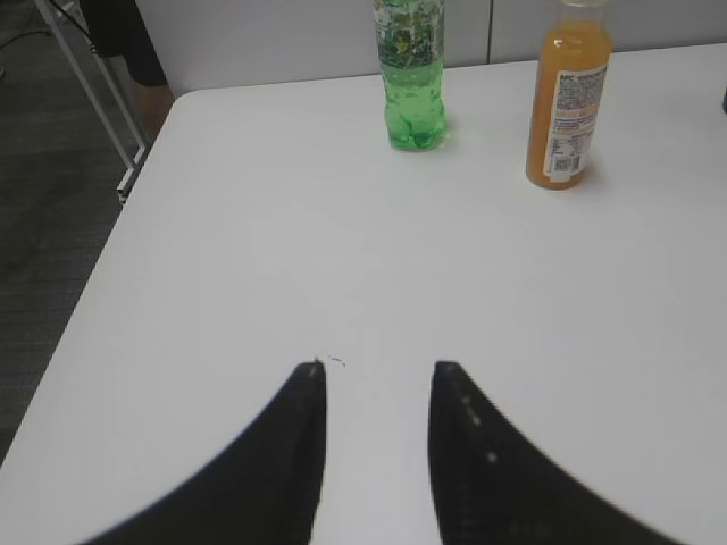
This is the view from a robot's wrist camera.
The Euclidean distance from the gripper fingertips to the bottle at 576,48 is 37.4 centimeters.
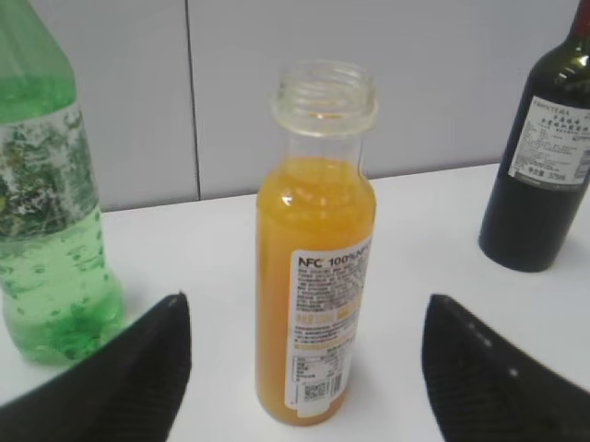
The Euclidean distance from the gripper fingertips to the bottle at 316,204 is 6.2 centimeters.
